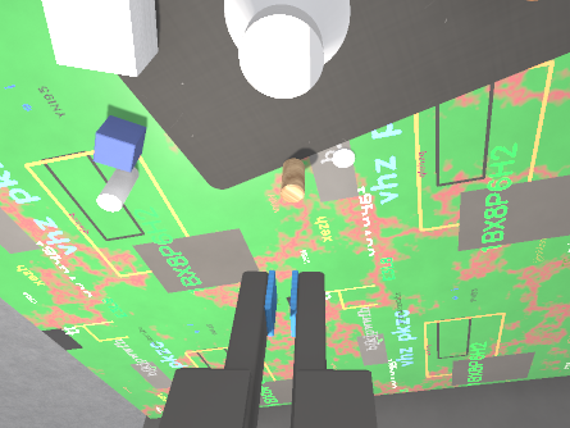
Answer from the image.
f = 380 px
The block at pixel [100, 19] lies at roughly 24.8 centimeters from the camera.
The cylinder at pixel [292, 181] appears at a camera distance of 35.0 centimeters.
Between the coin at pixel [343, 158] and the bottle at pixel [283, 30], the greater distance from the camera belongs to the coin.
The distance between the lens and the spot at [338, 173] is 39.1 centimeters.
The photo places the spot at [399, 360] at a depth of 65.8 centimeters.
Measured in 3D, the distance from the coin at pixel [343, 158] to the block at pixel [100, 19] is 22.9 centimeters.
In camera coordinates, the spot at [364, 336] has a depth of 60.7 centimeters.
The camera sees the spot at [103, 23] at a depth of 24.9 centimeters.
